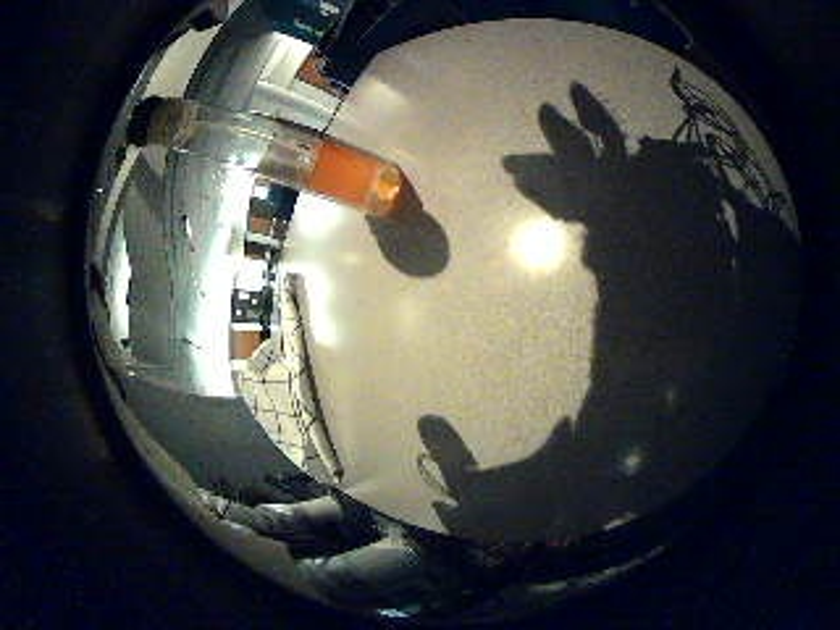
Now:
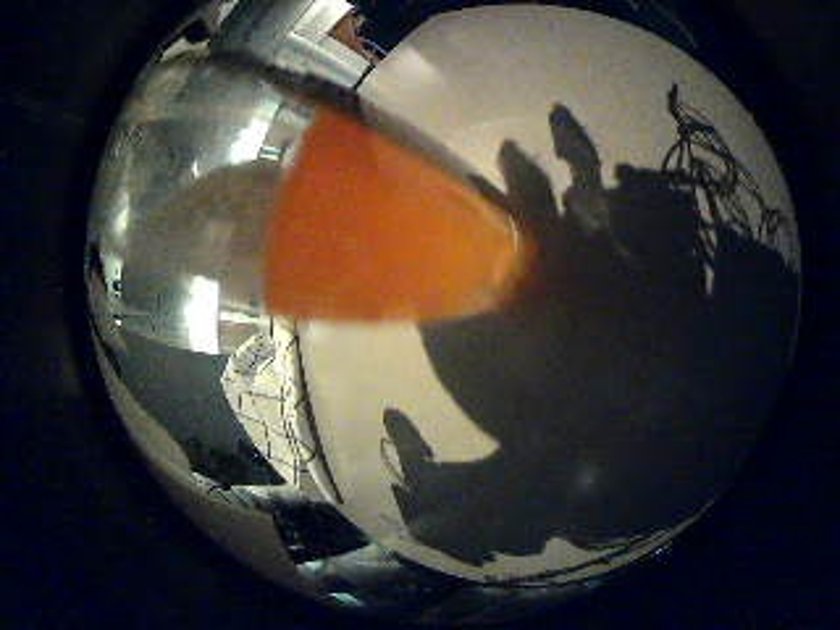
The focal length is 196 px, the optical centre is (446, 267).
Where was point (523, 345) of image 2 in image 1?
[396, 221]
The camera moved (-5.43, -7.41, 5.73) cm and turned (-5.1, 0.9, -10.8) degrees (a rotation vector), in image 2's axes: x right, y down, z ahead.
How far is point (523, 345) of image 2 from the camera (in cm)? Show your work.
In image 1: (396, 221)
Lens distortion: small
With the camera's turn undone = (396, 221) rotated by (5.1, -0.9, 10.8) degrees = (403, 193)
Disparity in y = 193 - 345 = -152 px
Pixels from centre = 193 - 267 = -74 px
Depth = (focal length · move down - pixels from centre · move ahead) / disparity = (196 · (-7.41) - (-74) · 5.73) / (-152) = (-1452.36 - (-424.02)) / (-152) = -1028.34 / (-152) = 6.8 cm
